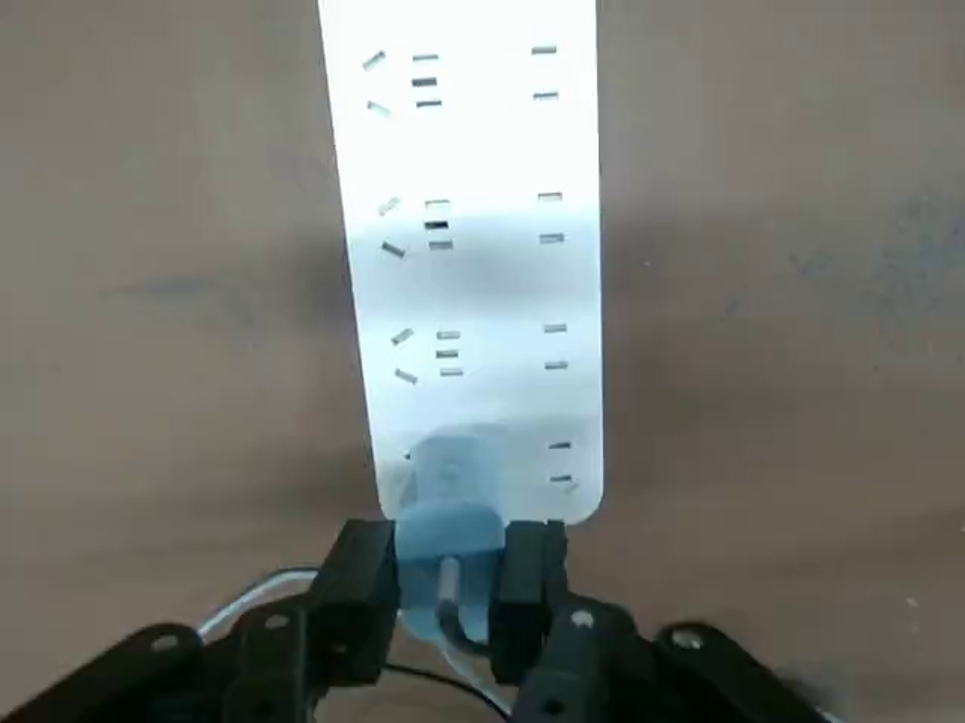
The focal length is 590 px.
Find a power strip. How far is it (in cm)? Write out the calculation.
Pixel: (463, 101)
Endpoints: (350, 263), (599, 257)
Size in pixels = √((599 - 350)² + (263 - 257)²) = 249 px
Physical size ≈ 8.0 cm
Distance from the camera = focal length × physical size / size in pixels = 590 × 8.0 / 249 = 19.0 cm
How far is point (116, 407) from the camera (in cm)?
22.0
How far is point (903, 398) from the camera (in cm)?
22.5
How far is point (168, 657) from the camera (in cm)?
8.9
